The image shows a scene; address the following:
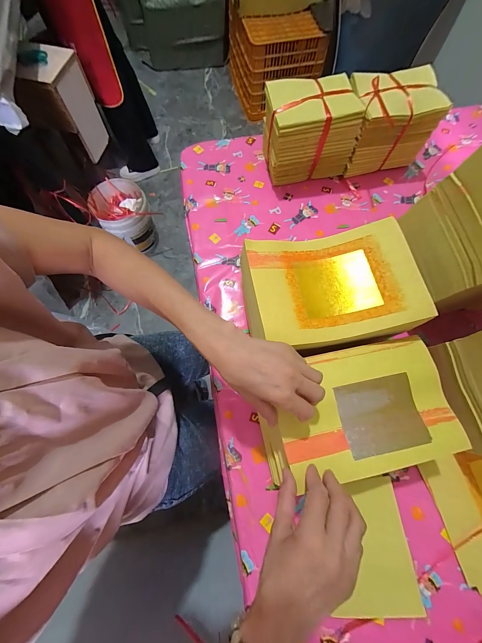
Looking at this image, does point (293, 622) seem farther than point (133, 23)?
No

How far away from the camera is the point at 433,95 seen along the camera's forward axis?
0.46 metres

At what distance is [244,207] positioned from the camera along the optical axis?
0.55 meters

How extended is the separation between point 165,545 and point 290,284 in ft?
3.38

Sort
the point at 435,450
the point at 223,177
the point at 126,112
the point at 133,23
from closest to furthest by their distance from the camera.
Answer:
the point at 435,450, the point at 223,177, the point at 126,112, the point at 133,23

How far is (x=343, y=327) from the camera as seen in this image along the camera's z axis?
34.9 centimetres

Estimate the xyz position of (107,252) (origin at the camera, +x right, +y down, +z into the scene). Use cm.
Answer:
(-16.2, -8.4, 31.5)

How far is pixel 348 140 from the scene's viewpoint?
49.1 centimetres

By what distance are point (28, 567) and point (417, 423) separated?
1.323 feet

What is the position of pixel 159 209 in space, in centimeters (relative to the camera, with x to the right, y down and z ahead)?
(-46.3, -63.5, 146.6)

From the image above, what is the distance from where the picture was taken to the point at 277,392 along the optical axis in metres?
0.27

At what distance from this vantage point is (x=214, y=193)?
563 mm

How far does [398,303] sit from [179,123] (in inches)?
73.30

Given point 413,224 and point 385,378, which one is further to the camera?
point 413,224

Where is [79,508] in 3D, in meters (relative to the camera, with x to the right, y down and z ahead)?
(-0.127, 0.147, 0.202)

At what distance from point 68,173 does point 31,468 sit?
60.81 inches

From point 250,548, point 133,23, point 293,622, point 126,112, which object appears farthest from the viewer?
point 133,23

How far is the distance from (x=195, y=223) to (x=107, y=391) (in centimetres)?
38.7

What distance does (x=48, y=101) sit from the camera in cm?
89.9

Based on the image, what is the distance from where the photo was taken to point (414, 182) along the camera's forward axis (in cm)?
56.7

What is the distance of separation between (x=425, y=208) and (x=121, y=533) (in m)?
1.32

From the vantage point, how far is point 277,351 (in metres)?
0.28

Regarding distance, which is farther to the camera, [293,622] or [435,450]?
[435,450]
